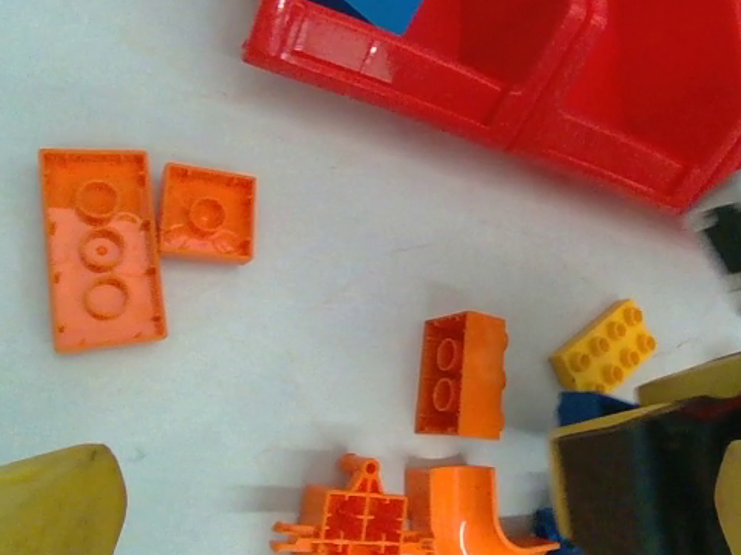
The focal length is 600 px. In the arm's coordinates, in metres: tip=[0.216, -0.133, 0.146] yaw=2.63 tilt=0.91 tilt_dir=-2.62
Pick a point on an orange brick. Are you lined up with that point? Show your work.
Orange brick: pixel (459, 372)
Going straight down, the gripper lands at: (204, 454)
Error right in the image ≈ 0.091 m
Error up in the image ≈ 0.029 m
Image right, in the arm's axes = (cos(yaw), sin(yaw)) = (cos(2.63), sin(2.63)) = (-0.872, 0.490)
Image up, in the arm's axes = (-sin(yaw), cos(yaw)) = (-0.490, -0.872)
Move = error right × image right + error up × image up = 0.091 × (-0.872, 0.490) + 0.029 × (-0.490, -0.872) = (-0.094, 0.019) m
Target = tip + move = (0.216, -0.133) + (-0.094, 0.019) = (0.122, -0.114) m
Length of the move = √((-0.094)² + 0.019²) = 0.096 m
Lined up (within 0.02 m)? 0.096 ≥ 0.02, so no
